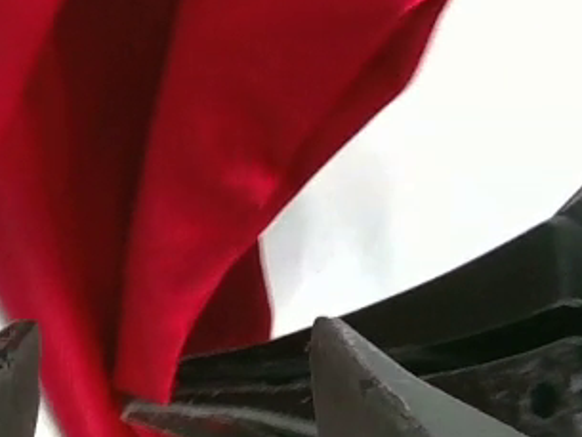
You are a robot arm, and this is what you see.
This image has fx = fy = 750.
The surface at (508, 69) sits 13.8 inches from the camera.
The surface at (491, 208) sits 15.4 inches from the camera.
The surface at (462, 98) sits 12.8 inches from the camera.
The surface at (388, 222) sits 12.2 inches from the camera.
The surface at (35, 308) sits 6.7 inches from the camera.
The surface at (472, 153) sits 13.9 inches from the camera.
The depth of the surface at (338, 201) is 10.8 inches.
